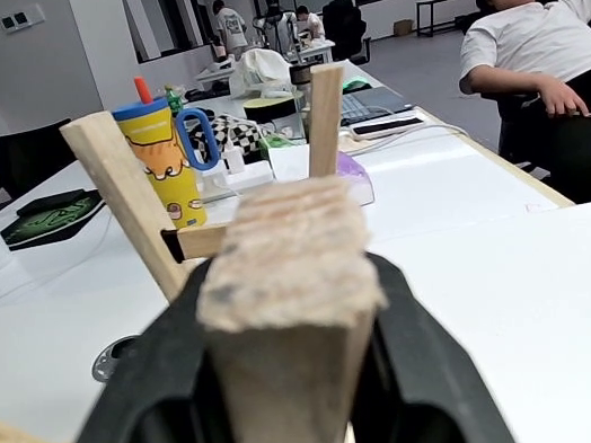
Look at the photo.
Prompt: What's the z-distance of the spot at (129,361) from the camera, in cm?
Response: The camera is 5.8 cm from the spot at (129,361).

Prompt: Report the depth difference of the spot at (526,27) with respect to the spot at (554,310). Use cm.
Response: Roughly 98.9 cm farther from the camera.

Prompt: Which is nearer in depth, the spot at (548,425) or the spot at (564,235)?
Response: The spot at (548,425) sits closer.

